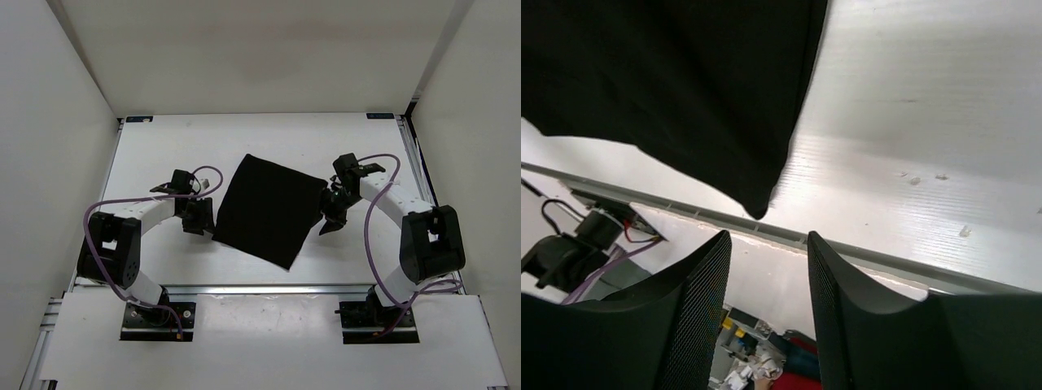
Euclidean distance, fingertips → the rail seen at (863,252)? Answer: Distance from the fingertips to the rail seen at (863,252): 6.3 inches.
Guess how far the cloth seen at (667,81) is from the lens. Answer: The cloth seen at (667,81) lies at roughly 8.1 inches from the camera.
State the lateral offset of the cloth seen at (667,81) with respect to the gripper tips. Answer: The left/right gap between the gripper fingers and the cloth seen at (667,81) measures 2.7 inches to the left.
